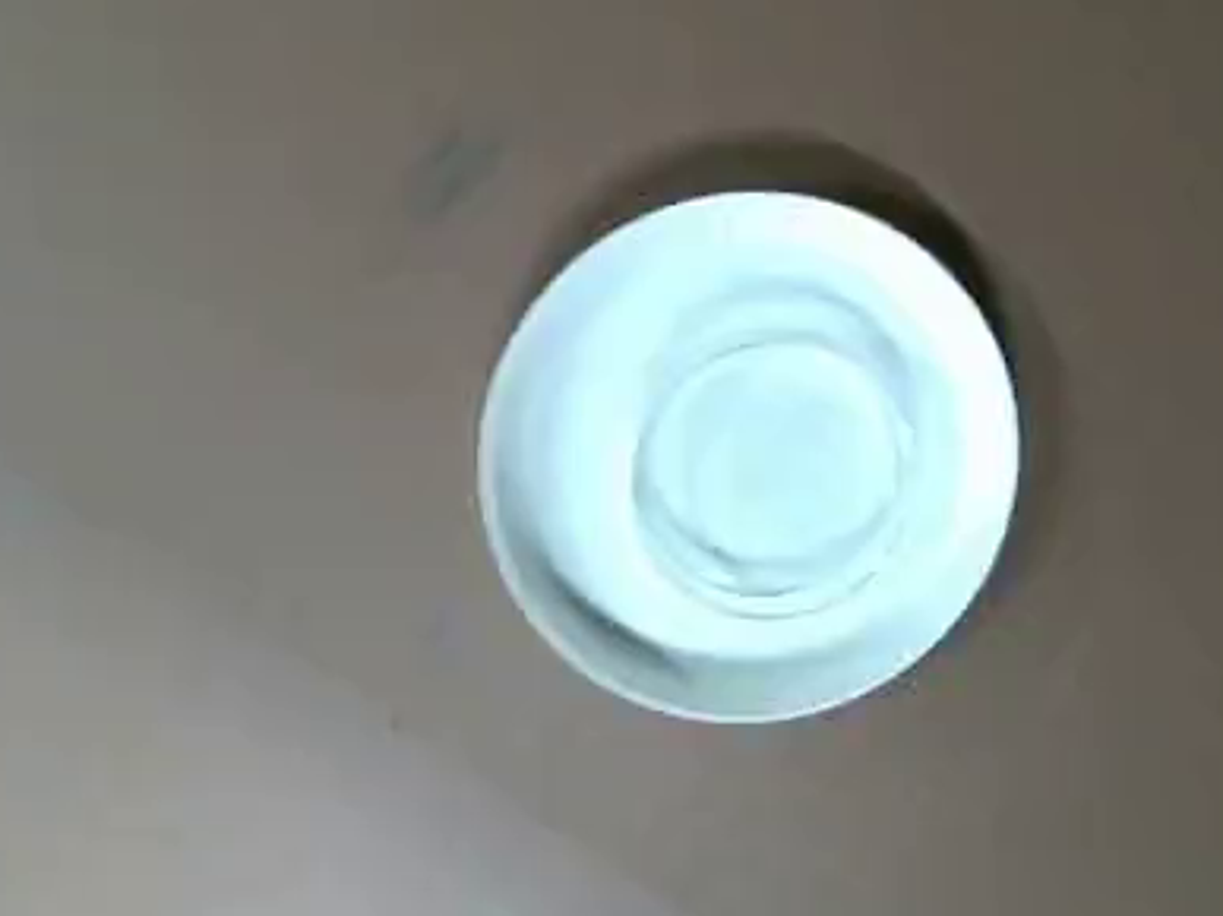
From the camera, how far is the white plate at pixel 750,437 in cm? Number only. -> 42.9
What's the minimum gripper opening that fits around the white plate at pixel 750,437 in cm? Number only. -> 18.3
